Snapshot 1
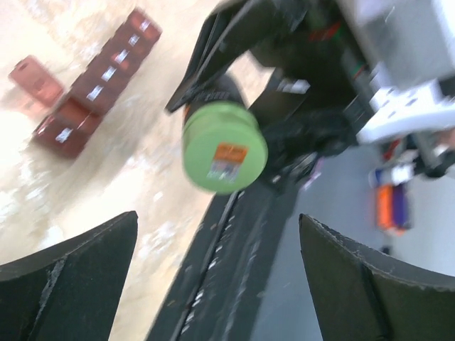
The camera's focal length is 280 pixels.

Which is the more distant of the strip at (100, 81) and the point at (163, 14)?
the point at (163, 14)
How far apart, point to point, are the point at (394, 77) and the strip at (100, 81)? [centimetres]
27.0 cm
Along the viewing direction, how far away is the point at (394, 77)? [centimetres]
10.7 cm
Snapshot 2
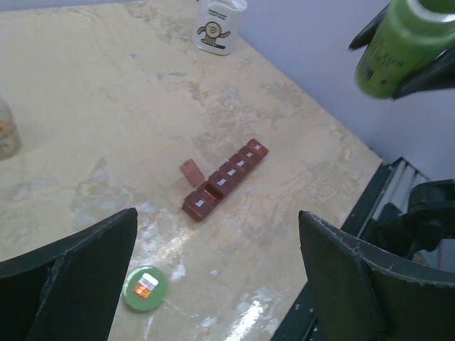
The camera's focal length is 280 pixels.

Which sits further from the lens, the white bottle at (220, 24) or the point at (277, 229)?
the white bottle at (220, 24)
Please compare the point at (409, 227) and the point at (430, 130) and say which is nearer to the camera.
the point at (409, 227)
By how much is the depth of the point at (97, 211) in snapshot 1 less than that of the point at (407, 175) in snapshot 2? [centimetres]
38.8 cm
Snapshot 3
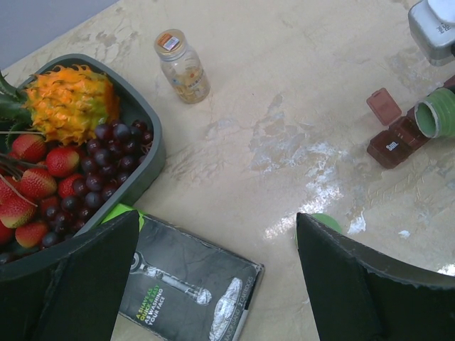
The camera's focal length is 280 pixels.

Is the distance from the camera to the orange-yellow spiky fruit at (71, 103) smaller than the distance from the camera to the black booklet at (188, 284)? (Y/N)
N
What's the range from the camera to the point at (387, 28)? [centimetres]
38.7 cm
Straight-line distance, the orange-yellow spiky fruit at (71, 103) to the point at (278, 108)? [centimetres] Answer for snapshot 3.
25.9 cm
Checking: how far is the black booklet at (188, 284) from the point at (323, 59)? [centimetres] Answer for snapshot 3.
34.2 cm
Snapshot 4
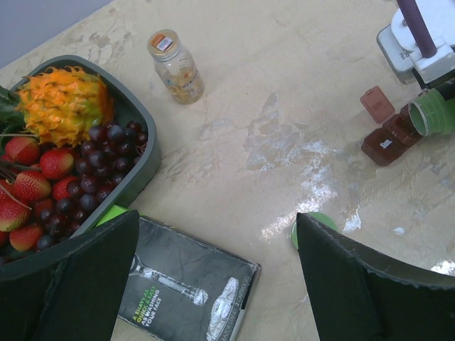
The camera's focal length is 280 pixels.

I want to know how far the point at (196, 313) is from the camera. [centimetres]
25.8 cm
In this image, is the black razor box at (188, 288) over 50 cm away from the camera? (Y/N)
N
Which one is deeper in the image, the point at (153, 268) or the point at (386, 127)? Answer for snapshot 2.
the point at (386, 127)
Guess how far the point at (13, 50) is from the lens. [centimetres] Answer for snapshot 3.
50.6 cm
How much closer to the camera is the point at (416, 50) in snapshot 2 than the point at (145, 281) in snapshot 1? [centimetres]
12.0 cm
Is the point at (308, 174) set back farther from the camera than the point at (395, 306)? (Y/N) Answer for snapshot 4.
Y
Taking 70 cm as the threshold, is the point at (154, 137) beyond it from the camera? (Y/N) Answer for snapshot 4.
N
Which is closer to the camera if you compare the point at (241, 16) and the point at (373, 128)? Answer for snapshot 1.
the point at (241, 16)
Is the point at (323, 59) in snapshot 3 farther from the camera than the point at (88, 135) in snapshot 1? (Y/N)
Y
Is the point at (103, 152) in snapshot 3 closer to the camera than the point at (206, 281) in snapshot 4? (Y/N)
N
